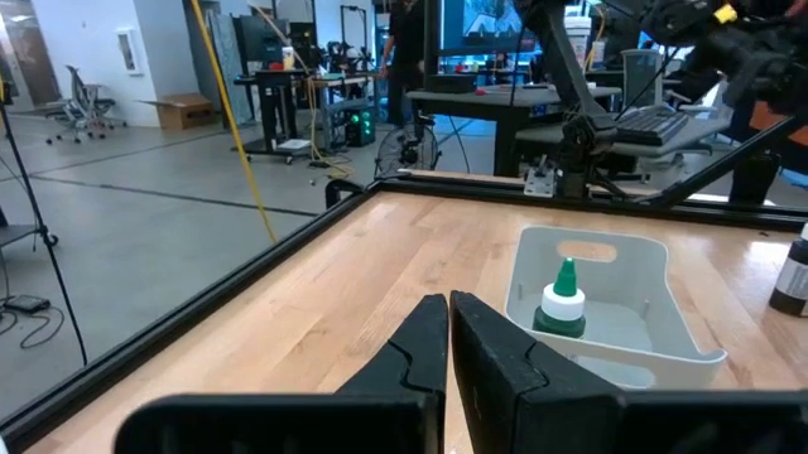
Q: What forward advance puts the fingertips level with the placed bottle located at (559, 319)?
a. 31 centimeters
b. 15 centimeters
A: b
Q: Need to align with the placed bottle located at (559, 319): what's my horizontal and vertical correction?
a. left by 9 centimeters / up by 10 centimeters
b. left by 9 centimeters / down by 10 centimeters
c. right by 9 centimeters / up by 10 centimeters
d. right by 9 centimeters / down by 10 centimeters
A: d
